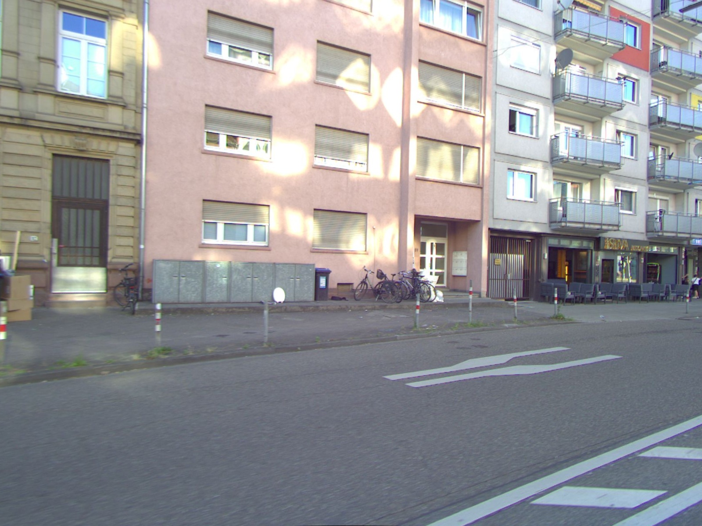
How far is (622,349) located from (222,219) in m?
11.5

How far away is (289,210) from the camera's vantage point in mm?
14881

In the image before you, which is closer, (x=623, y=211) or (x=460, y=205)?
(x=460, y=205)

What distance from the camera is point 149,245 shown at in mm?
12972

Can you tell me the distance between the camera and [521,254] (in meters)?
21.1

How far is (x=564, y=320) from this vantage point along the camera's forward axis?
13548 millimetres

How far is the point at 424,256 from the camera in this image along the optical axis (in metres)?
19.5

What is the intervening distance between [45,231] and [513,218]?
17.4m

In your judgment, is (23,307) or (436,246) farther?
(436,246)

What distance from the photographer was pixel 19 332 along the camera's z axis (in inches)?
320

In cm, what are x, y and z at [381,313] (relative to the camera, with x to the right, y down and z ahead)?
(88, 143, 1261)

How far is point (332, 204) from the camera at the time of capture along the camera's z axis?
15.6 m

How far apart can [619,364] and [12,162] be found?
1454 centimetres

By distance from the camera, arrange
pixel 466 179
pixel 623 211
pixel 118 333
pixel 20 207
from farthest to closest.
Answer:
pixel 623 211 → pixel 466 179 → pixel 20 207 → pixel 118 333

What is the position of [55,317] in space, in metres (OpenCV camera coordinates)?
(-6.67, 1.18, 9.75)

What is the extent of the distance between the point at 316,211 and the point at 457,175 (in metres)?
6.33

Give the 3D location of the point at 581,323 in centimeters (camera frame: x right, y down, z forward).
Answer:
(687, 172, 1286)

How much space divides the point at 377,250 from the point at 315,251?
2.56 meters

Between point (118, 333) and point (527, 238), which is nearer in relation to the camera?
point (118, 333)

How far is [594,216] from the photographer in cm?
2037

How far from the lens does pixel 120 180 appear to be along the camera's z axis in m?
12.4

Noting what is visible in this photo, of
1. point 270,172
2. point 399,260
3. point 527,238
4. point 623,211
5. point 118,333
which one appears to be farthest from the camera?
point 623,211

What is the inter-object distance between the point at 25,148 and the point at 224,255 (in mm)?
5803
